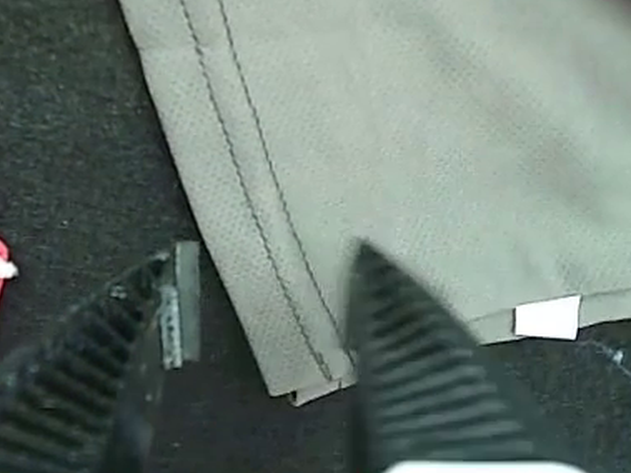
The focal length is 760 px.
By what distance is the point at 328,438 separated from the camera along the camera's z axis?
0.201 meters

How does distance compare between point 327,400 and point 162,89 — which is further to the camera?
point 327,400

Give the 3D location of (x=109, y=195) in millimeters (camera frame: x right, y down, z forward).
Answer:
(-44, -8, 157)

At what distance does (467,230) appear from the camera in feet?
0.524

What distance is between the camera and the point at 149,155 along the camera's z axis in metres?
0.153

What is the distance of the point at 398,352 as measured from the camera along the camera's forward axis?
10.5 centimetres

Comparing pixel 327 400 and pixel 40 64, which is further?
pixel 327 400

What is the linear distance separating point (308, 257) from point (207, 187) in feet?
0.085

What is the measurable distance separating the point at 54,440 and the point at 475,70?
0.099 metres

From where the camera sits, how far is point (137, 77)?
5.68 inches

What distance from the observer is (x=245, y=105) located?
0.140 metres

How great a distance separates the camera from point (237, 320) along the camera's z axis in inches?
7.00

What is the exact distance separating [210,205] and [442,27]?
5.6 centimetres

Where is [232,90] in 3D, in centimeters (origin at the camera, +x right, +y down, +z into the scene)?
(-1.5, -2.7, 13.9)

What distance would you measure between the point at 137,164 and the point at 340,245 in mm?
45

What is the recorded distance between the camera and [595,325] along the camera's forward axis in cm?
19.0

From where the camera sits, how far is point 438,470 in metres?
0.084

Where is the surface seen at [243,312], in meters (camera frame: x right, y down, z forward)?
(-0.015, 0.016, 0.161)

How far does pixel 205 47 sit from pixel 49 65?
32 millimetres

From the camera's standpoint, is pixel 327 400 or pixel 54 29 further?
pixel 327 400

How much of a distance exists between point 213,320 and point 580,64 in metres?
0.096
